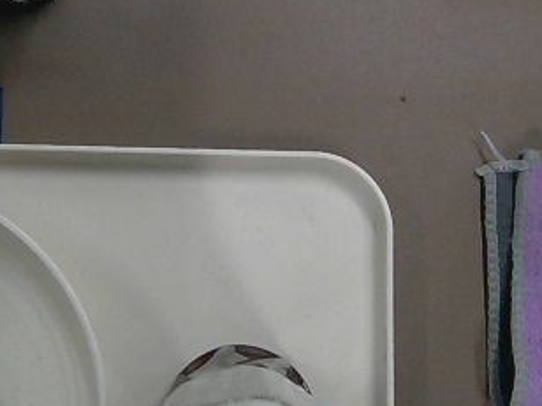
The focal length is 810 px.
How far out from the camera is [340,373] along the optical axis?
352mm

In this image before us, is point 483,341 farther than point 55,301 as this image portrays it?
Yes

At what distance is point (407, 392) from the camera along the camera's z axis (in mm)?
355

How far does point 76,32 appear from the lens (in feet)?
1.202

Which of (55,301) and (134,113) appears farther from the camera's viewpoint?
(134,113)

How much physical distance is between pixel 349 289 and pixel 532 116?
4.55 inches

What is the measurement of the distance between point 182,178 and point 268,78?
0.061m

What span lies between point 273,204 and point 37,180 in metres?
0.104

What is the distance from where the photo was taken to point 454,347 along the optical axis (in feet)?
1.176

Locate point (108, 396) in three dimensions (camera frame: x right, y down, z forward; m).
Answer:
(-0.069, 0.082, 0.345)

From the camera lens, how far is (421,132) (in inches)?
14.57

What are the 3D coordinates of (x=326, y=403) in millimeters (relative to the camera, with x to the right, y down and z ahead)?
(24, 86, 351)

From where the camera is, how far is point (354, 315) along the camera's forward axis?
0.356 m

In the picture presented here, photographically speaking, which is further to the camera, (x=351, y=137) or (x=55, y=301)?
(x=351, y=137)

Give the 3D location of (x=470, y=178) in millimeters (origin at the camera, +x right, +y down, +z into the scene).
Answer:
(90, -11, 369)

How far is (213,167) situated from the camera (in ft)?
1.181

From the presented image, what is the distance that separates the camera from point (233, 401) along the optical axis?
20.6 centimetres

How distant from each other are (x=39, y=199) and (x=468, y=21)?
0.691ft

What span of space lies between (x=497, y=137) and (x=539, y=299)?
2.95 inches

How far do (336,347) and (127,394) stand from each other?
9.2 centimetres

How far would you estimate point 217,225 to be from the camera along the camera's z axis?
357 millimetres
